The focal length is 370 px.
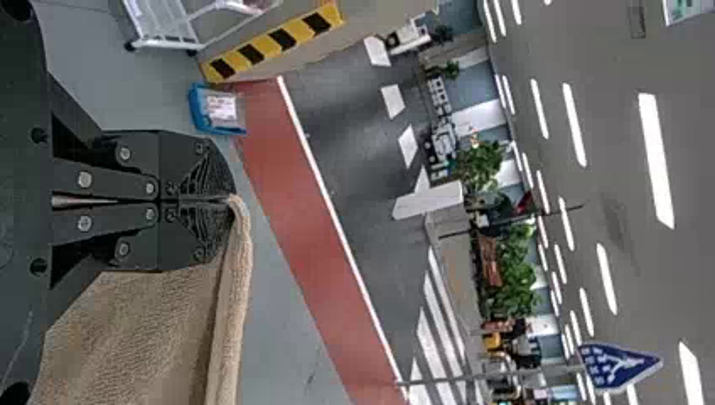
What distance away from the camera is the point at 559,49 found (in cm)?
533.5

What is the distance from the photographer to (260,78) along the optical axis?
237.3 cm

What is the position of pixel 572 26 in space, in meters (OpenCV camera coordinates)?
(2.675, -2.178, 4.504)

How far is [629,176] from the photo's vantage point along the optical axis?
4033 mm

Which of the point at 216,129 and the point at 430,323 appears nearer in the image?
the point at 216,129

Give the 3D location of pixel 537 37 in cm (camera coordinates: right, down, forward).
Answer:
(314.5, -285.9, 635.2)

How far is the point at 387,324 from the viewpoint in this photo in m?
3.503

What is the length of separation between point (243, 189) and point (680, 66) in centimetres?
310.9

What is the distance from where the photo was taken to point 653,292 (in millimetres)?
4257

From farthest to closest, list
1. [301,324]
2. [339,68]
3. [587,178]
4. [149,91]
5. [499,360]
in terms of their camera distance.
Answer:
[499,360]
[587,178]
[339,68]
[301,324]
[149,91]

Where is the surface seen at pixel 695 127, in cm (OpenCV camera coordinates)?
(242.2, -52.7, 259.4)

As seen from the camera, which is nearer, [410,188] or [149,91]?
[149,91]

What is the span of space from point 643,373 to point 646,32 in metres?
2.578

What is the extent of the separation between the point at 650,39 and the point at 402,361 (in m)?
3.523

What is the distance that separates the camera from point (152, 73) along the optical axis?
1.621m

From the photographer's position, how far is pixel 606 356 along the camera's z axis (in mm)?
2704

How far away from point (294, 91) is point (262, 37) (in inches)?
47.25

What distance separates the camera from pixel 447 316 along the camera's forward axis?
6.118 metres

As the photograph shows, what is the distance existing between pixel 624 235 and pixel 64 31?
18.880 feet

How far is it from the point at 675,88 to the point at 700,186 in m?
0.762

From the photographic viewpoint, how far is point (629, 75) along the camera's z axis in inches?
132.74

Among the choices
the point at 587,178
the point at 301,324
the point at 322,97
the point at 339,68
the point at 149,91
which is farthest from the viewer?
the point at 587,178
